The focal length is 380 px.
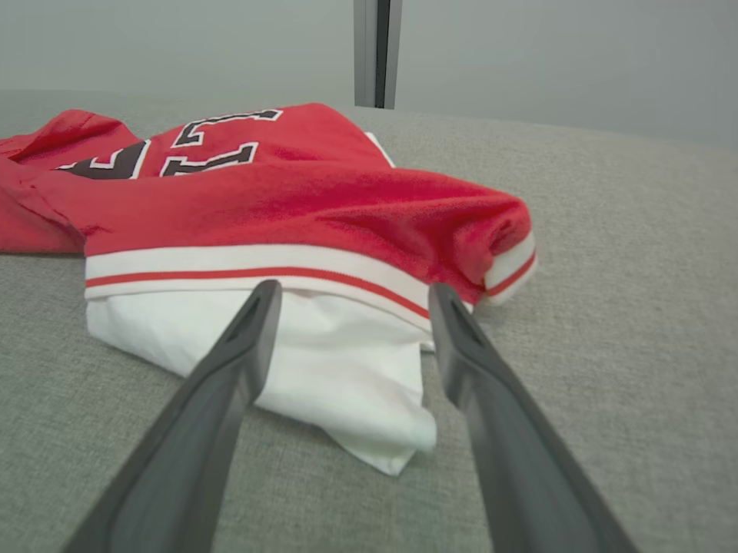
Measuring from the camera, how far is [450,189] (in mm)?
135

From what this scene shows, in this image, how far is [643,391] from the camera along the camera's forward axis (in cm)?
14.1

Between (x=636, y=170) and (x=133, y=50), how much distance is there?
0.79 metres

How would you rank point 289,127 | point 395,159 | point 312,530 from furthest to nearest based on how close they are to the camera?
point 395,159
point 289,127
point 312,530

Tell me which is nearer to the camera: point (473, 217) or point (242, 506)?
point (242, 506)

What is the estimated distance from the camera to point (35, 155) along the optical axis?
0.24m

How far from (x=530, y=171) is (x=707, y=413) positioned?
6.81 inches

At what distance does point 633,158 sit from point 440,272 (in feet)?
0.80

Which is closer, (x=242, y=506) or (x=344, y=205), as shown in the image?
(x=242, y=506)

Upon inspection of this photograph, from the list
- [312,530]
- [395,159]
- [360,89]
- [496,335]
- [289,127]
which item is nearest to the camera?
[312,530]

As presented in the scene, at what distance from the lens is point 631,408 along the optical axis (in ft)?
0.45

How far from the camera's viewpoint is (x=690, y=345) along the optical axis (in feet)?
0.51

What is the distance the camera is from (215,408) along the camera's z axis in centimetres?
6.9

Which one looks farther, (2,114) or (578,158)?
(2,114)

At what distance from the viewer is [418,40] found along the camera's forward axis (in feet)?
1.87

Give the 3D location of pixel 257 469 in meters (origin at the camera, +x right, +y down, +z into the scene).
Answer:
(-0.036, 0.062, 0.118)

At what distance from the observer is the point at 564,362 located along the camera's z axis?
148 millimetres

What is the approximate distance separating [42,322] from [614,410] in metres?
0.23

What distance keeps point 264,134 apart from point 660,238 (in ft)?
0.72

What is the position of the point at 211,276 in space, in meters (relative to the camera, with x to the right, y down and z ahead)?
(-0.057, 0.000, 0.135)

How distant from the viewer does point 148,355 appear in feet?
0.43

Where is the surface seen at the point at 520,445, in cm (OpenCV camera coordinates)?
(2.6, 2.9, 6.6)

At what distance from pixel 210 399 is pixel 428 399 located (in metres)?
0.09
